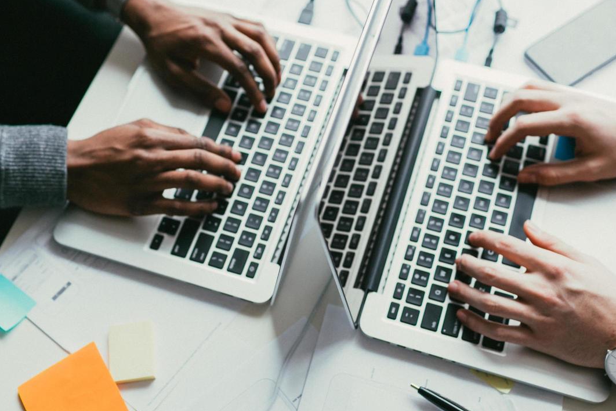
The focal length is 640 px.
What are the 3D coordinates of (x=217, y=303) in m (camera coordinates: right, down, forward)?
(-0.12, 0.13, 0.88)

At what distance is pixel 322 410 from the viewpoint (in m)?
0.82

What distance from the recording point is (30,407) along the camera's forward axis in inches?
32.0

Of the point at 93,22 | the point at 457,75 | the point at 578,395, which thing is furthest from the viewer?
the point at 93,22

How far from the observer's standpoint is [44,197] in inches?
35.5

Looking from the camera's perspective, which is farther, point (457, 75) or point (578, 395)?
point (457, 75)

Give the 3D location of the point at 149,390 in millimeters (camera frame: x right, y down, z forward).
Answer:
(-204, 237, 827)

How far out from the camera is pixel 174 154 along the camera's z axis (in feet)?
2.95

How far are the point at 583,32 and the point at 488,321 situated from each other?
522 mm

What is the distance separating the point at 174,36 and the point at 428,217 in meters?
0.48

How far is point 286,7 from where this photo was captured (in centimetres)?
108

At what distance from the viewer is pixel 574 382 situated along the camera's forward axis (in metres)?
0.80

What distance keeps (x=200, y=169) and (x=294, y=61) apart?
9.6 inches

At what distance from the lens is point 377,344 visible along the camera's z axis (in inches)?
33.4

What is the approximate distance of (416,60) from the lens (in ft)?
3.16

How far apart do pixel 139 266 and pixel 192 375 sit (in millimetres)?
163

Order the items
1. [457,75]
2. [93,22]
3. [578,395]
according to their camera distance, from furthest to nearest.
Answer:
1. [93,22]
2. [457,75]
3. [578,395]

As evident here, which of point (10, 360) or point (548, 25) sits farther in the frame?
point (548, 25)

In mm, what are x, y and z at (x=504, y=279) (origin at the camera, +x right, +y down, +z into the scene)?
(254, 95, 822)

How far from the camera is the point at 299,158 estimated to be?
0.94 m

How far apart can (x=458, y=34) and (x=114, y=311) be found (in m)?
0.69

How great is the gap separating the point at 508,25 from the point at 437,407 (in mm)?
626

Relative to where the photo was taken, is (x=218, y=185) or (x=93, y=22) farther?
(x=93, y=22)
